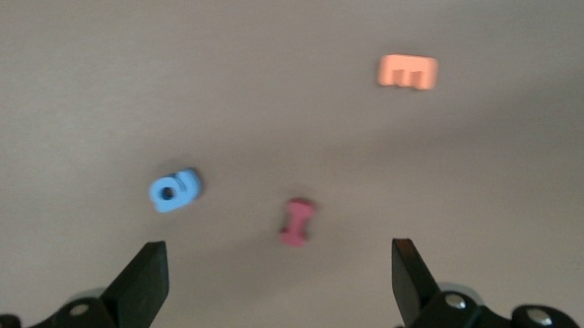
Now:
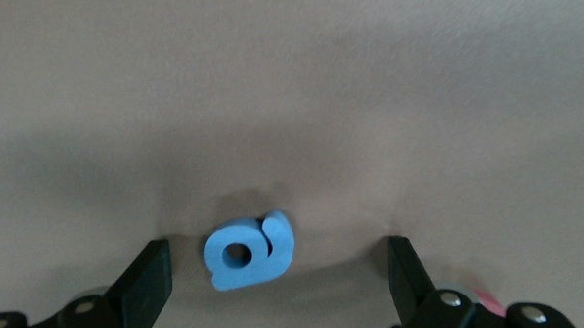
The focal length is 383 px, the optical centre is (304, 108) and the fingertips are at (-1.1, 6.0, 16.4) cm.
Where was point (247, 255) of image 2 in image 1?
[173, 193]
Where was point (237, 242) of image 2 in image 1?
[167, 186]
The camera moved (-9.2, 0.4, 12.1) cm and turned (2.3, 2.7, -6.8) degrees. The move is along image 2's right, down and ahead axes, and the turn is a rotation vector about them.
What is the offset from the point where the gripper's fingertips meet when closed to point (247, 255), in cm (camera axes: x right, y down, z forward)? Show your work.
Match in image 1: (173, 193)
Lens distortion: small
Without the rotation = (173, 193) rotated by (-2.3, -2.7, 6.8) degrees = (141, 193)
Disparity in x = 141 - 247 = -106 px
Pixels from centre = 141 - 304 = -163 px
Depth = (focal length * move right - pixels from centre * move ahead) / disparity = (383 * (-9.2) - (-163) * 12.1) / (-106) = (-3523.6 - (-1972.3)) / (-106) = -1551.3 / (-106) = 14.6 cm
Right of the camera = (x - centre x) * depth / focal length = (247 - 304) * 14.6 / 383 = -2.2 cm
Down from the camera = (y - centre y) * depth / focal length = (255 - 108) * 14.6 / 383 = 5.6 cm
Offset = (right, down, depth) - fingertips = (-2.2, 5.6, 14.6) - (-1.1, 6.0, 16.4) = (-1.1, -0.4, -1.8) cm
If I closed now, would that point be between the fingertips? yes
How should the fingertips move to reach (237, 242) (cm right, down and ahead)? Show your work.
Match in image 1: (167, 186)
Lens distortion: small
Without the rotation = (167, 186) rotated by (-2.3, -2.7, 6.8) degrees = (136, 185)
Disparity in x = 136 - 237 = -101 px
Pixels from centre = 136 - 304 = -168 px
Depth = (focal length * move right - pixels from centre * move ahead) / disparity = (383 * (-9.2) - (-168) * 12.1) / (-101) = (-3523.6 - (-2032.8)) / (-101) = -1490.8 / (-101) = 14.8 cm
Right of the camera = (x - centre x) * depth / focal length = (237 - 304) * 14.8 / 383 = -2.6 cm
Down from the camera = (y - centre y) * depth / focal length = (242 - 108) * 14.8 / 383 = 5.2 cm
Offset = (right, down, depth) - fingertips = (-2.6, 5.2, 14.8) - (-1.1, 6.0, 16.4) = (-1.5, -0.8, -1.6) cm
If I closed now, would that point be between the fingertips? yes
